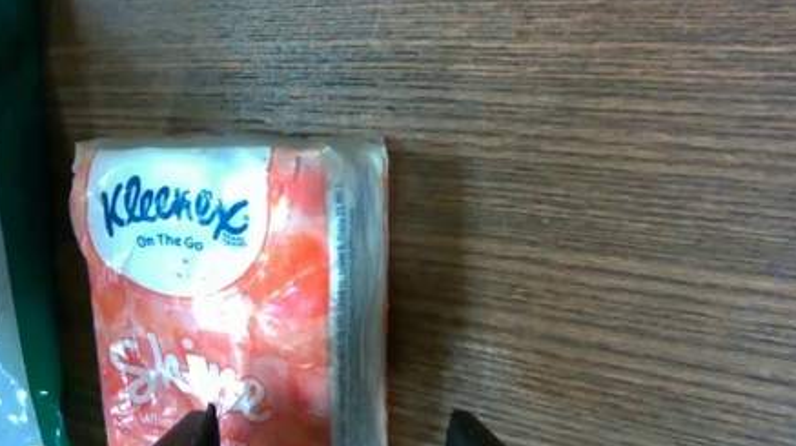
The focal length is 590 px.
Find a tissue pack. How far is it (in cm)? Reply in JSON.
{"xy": [237, 315], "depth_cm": 9.5}
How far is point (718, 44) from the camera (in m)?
0.084
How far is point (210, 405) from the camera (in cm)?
9.2
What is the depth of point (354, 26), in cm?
10.6
